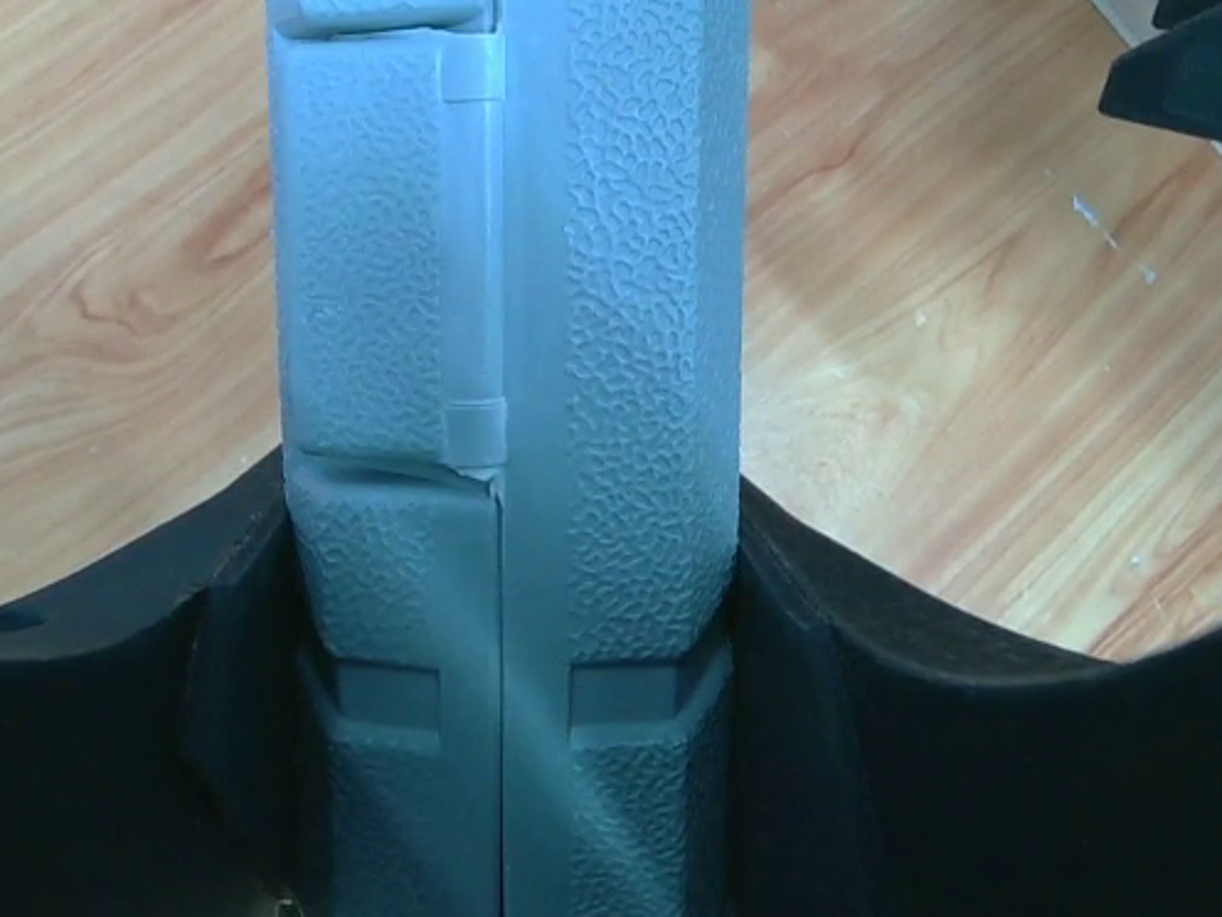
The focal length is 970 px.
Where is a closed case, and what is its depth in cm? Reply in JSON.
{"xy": [506, 203], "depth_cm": 8.5}
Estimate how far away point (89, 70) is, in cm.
33.6
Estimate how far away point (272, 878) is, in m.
0.089
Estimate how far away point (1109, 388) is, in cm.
33.5
